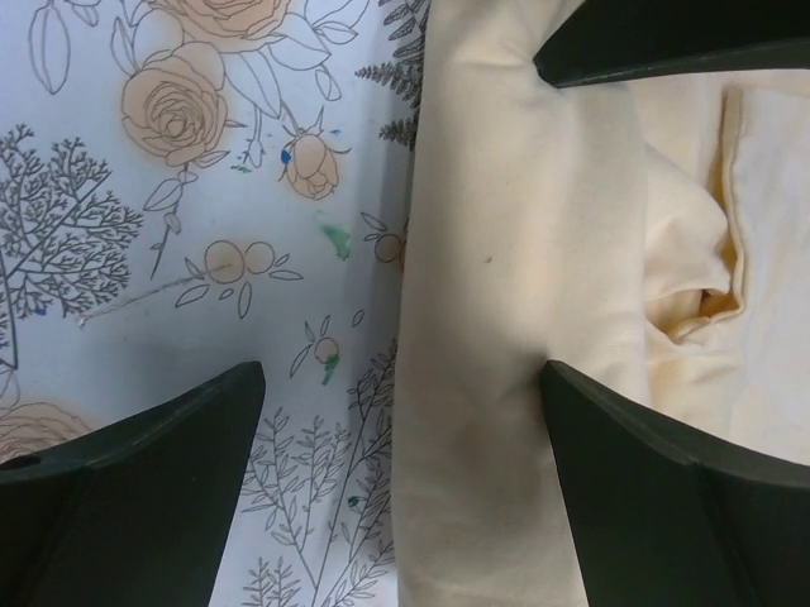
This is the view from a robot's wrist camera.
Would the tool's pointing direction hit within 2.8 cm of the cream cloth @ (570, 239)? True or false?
False
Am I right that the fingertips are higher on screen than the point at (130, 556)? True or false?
True
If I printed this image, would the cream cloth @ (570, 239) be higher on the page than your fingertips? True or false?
True
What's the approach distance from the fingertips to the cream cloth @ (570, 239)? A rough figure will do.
0.03 m
